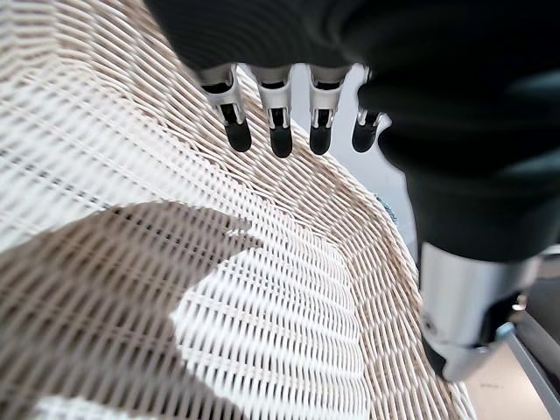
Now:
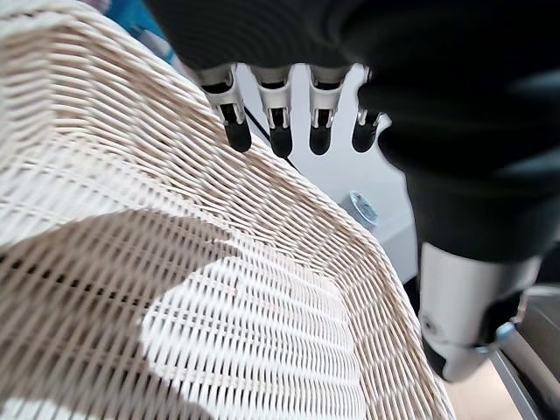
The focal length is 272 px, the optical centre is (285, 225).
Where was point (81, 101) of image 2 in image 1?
[83, 34]
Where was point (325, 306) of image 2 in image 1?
[325, 267]
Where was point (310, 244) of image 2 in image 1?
[311, 204]
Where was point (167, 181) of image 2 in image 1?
[164, 123]
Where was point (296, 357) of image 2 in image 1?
[288, 302]
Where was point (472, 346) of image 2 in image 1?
on the gripper
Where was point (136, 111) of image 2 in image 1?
[135, 48]
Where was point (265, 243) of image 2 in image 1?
[264, 199]
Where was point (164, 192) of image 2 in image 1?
[161, 132]
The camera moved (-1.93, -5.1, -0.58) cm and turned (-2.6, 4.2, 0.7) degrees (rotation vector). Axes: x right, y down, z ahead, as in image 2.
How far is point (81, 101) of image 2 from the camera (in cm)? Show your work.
Same point in image 1: (83, 34)
Lens distortion: small
With the camera's turn undone = (83, 34) rotated by (2.6, -4.2, -0.7) degrees = (39, 5)
Parallax in y = 5 - 101 = -96 px
Pixels from centre = 5 - 225 = -220 px
Depth = (focal length * move down - pixels from centre * move ahead) / parallax = (272 * (-5.1) - (-220) * (-0.58)) / (-96) = (-1387.2 - 127.6) / (-96) = -1514.8 / (-96) = 15.8 cm
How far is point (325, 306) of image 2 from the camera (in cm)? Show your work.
Same point in image 1: (325, 267)
Lens distortion: small
With the camera's turn undone = (325, 267) rotated by (2.6, -4.2, -0.7) degrees = (305, 254)
Parallax in y = 254 - 306 = -52 px
Pixels from centre = 254 - 225 = 29 px
Depth = (focal length * move down - pixels from centre * move ahead) / parallax = (272 * (-5.1) - 29 * (-0.58)) / (-52) = (-1387.2 - (-16.82)) / (-52) = -1370.38 / (-52) = 26.4 cm
